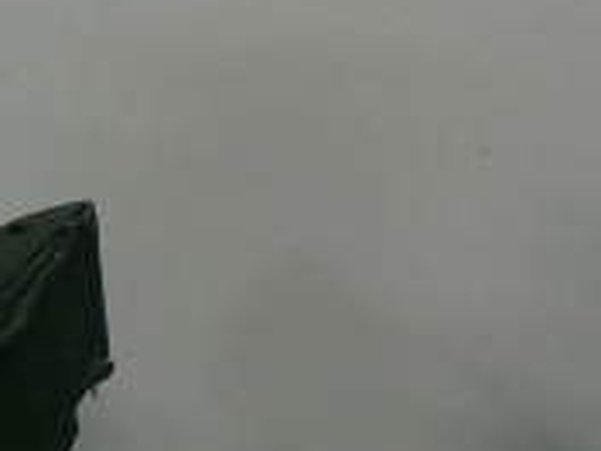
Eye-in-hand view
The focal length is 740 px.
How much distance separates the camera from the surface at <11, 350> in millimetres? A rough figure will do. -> About 73mm.
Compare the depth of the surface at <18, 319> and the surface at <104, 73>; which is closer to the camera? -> The nearer one is the surface at <18, 319>.
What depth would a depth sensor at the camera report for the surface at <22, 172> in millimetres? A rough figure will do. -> Approximately 149mm.
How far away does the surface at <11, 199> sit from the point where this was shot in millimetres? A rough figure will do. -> Maybe 146mm.
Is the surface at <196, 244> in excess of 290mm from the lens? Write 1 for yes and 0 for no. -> 0
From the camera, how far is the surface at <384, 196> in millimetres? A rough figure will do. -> Maybe 148mm.
